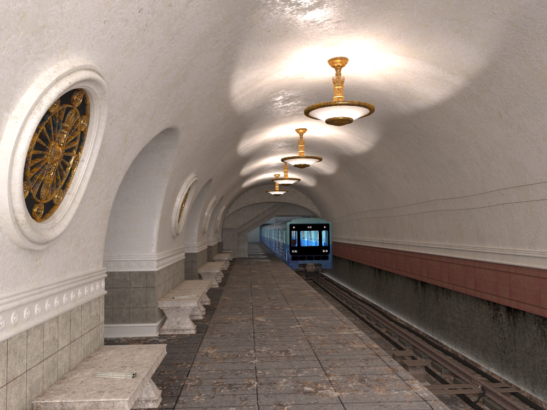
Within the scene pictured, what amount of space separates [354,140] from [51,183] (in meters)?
9.46

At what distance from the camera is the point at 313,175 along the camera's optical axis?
762 inches

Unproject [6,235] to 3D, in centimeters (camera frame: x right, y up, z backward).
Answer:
(-151, -18, -275)

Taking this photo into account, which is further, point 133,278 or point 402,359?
point 402,359

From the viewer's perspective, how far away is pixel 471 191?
8.70m

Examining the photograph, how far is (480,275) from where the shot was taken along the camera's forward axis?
881cm

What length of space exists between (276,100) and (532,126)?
413 cm

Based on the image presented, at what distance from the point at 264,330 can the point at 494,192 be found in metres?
4.34

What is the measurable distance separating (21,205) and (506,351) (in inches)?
314

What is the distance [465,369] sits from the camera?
891 cm

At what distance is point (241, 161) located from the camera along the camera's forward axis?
1395 cm

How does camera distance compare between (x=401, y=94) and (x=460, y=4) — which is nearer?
(x=460, y=4)

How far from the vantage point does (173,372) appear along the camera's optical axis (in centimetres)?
543

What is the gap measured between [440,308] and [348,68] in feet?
20.4

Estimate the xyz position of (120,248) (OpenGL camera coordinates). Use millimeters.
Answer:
(-2316, -660, -7362)

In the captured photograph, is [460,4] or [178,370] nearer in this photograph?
[460,4]

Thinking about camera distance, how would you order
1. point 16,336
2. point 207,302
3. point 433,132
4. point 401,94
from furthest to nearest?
1. point 207,302
2. point 433,132
3. point 401,94
4. point 16,336

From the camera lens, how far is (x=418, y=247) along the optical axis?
1195 cm

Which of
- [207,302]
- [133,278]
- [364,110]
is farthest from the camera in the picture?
[207,302]

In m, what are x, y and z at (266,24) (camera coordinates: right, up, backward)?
(-0.08, 1.91, -5.14)

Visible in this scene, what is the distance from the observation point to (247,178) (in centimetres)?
1963

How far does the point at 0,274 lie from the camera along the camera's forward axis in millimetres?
2714

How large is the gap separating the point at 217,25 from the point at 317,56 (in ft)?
8.56
